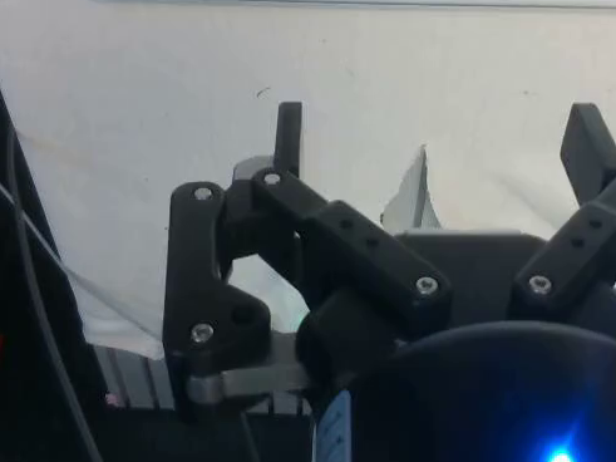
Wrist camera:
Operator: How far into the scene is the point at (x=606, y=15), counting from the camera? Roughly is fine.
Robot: 57 cm
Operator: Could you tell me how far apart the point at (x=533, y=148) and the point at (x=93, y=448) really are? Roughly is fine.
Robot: 44 cm
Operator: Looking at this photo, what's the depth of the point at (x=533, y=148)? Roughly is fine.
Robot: 68 cm
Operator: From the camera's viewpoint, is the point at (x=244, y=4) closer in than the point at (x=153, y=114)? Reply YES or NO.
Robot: YES
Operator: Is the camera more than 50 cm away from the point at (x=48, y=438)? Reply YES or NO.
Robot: YES
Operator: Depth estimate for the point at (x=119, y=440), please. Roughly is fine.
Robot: 107 cm
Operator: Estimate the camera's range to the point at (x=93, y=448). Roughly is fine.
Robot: 59 cm
